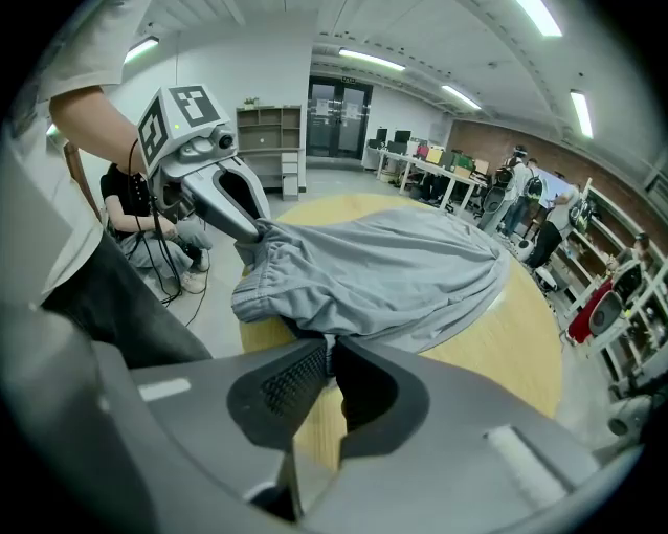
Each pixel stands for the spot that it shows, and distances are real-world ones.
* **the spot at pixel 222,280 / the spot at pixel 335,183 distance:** 286 cm
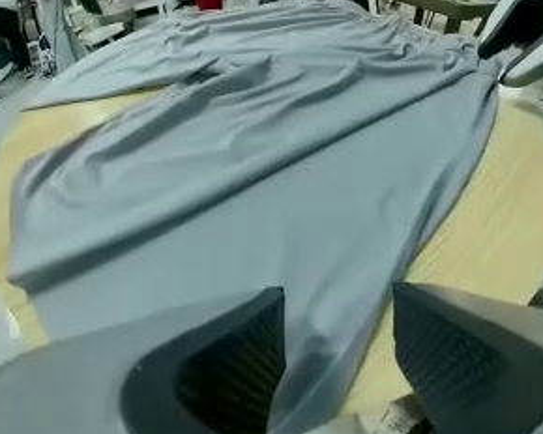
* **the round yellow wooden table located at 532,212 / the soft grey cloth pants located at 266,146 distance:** 19 cm
